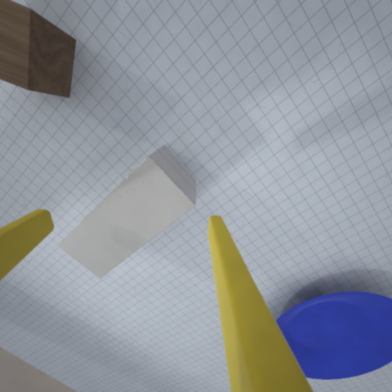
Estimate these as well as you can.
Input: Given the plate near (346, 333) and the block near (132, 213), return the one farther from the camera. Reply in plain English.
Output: For the plate near (346, 333) versus the block near (132, 213), the deeper object is the plate.
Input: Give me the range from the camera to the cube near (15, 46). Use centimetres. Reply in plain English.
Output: The picture puts the cube near (15, 46) at a depth of 9.6 cm.
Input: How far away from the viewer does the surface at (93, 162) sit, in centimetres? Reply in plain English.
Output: Seen from the camera, the surface at (93, 162) lies at a depth of 16.1 cm.
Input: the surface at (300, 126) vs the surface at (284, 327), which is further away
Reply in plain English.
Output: Looking at the surface at (300, 126) and the surface at (284, 327), the one further back is the surface at (284, 327).
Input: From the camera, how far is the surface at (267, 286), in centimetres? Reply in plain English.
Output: In this image, the depth of the surface at (267, 286) is roughly 21.4 cm.
